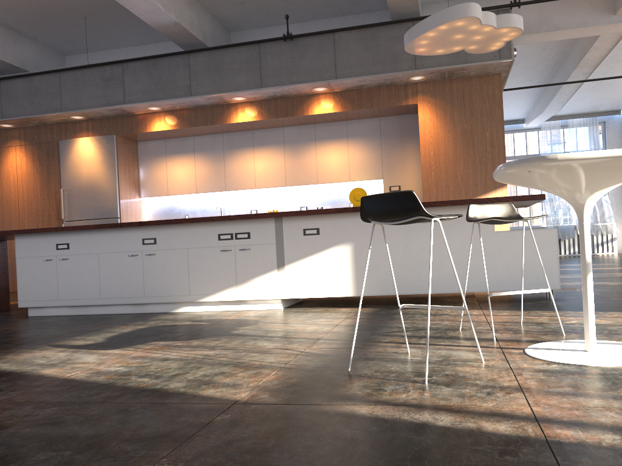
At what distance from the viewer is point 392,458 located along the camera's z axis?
1.49 meters

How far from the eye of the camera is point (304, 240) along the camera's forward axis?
208 inches

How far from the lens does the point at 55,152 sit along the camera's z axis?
8.27m

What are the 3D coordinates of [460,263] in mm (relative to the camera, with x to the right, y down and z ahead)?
(1171, 175, 4966)

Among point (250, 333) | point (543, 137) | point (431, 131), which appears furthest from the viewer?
point (543, 137)

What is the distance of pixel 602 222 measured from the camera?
14566 mm

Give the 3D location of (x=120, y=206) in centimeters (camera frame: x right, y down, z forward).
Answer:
(-319, -57, 804)

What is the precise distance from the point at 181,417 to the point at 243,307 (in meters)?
3.52

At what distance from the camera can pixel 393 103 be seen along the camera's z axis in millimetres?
7192

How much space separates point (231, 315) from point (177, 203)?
4.15m

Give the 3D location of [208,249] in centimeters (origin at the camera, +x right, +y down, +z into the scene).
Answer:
(-128, 5, 548)

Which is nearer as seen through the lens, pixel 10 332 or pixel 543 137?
pixel 10 332

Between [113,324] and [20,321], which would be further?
[20,321]

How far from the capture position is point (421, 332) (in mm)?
3553

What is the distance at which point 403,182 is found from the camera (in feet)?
25.3

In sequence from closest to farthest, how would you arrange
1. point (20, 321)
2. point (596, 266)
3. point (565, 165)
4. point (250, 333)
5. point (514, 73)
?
point (565, 165) < point (250, 333) < point (20, 321) < point (596, 266) < point (514, 73)

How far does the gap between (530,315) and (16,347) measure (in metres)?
3.74

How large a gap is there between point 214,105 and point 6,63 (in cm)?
302

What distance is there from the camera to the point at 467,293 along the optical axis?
19.6ft

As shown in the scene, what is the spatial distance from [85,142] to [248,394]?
7.09 meters

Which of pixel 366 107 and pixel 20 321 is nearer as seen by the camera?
pixel 20 321

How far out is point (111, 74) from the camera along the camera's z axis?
24.6 feet

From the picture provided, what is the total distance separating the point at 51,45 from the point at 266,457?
8872 mm
